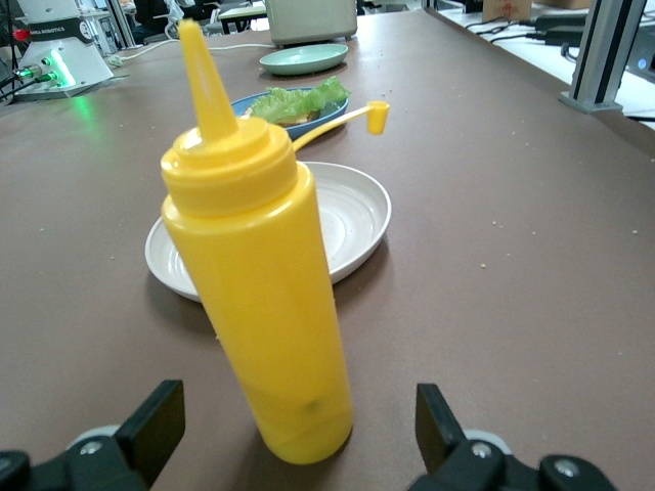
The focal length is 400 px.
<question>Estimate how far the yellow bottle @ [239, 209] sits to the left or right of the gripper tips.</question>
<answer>For the yellow bottle @ [239, 209]: 1.3 centimeters to the left.</answer>
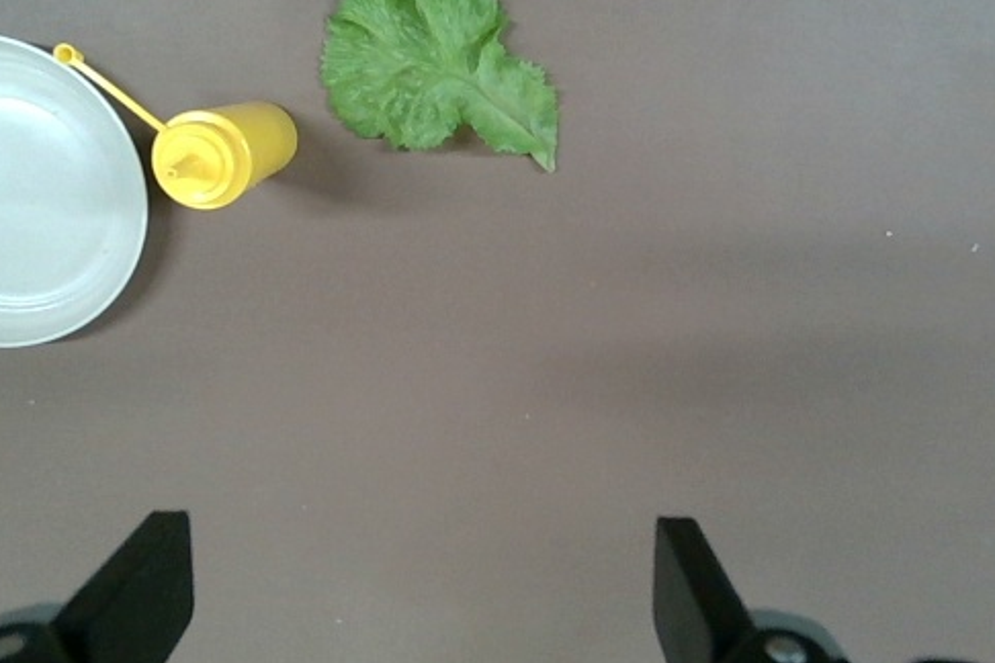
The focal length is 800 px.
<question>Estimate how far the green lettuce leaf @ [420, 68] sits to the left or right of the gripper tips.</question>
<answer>For the green lettuce leaf @ [420, 68]: 2.5 centimeters to the left.</answer>
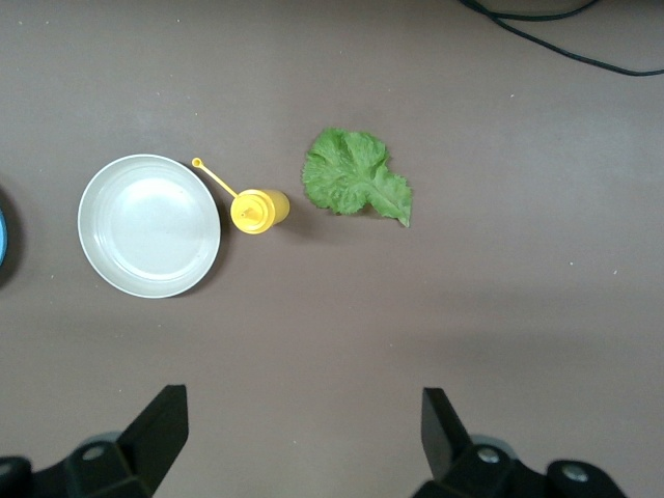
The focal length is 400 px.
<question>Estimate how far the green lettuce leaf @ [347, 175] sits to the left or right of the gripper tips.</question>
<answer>For the green lettuce leaf @ [347, 175]: 3.1 centimeters to the right.</answer>
